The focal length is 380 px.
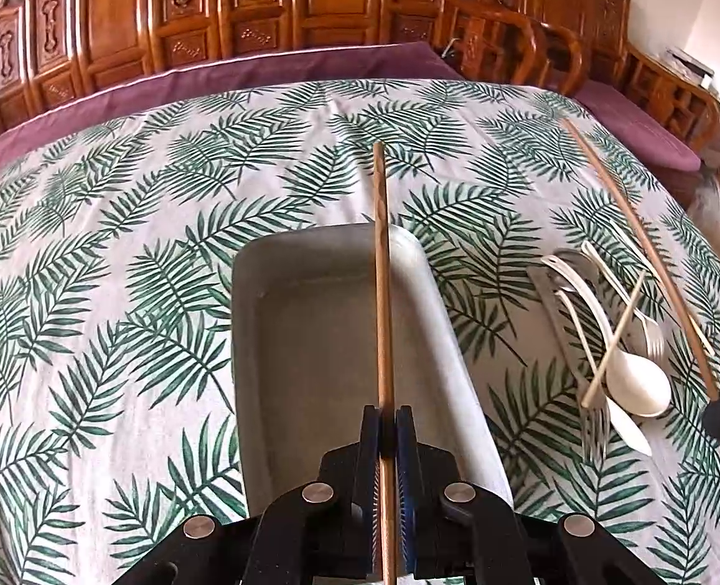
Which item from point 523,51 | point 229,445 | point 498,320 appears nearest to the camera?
point 229,445

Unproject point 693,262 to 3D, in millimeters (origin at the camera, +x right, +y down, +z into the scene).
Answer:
(425, -50, 353)

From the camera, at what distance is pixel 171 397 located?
0.755 ft

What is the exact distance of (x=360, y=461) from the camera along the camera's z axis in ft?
0.295

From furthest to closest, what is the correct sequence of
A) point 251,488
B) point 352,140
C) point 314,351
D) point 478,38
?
point 478,38, point 352,140, point 314,351, point 251,488

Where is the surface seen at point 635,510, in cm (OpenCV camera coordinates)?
(19.3, 15.1, 18.5)

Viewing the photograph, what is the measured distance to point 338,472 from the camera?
0.088 m

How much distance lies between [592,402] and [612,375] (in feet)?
0.147

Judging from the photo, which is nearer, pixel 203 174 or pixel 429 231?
pixel 429 231

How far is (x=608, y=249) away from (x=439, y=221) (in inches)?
7.49

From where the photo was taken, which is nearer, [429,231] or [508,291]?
[508,291]

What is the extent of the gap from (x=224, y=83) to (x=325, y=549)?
995 mm

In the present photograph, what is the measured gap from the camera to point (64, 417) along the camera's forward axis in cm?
21.0

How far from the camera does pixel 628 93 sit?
3.631ft

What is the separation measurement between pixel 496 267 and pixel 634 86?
1.457 m

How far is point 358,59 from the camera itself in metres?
0.915

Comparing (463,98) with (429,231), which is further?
(463,98)

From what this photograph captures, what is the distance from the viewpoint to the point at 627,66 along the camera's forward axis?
1059 mm

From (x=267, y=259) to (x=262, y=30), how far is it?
41.88 inches

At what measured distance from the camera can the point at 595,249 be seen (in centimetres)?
34.3

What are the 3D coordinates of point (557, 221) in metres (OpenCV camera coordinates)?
(0.206, -0.078, 0.362)

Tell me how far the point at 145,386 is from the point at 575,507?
11.99 inches

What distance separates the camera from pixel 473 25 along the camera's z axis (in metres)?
0.801
